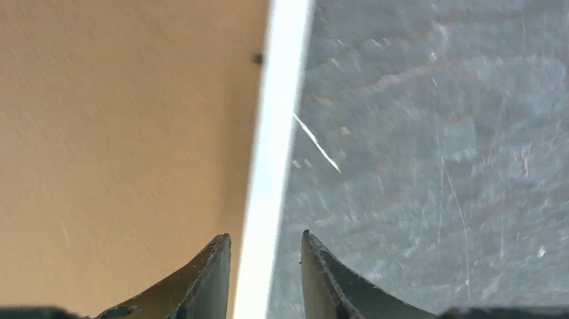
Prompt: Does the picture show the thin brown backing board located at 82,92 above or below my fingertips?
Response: Above.

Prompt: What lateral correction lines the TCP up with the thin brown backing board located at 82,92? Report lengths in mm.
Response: Left by 81 millimetres.

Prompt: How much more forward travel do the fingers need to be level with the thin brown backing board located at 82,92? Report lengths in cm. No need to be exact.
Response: Approx. 6 centimetres.

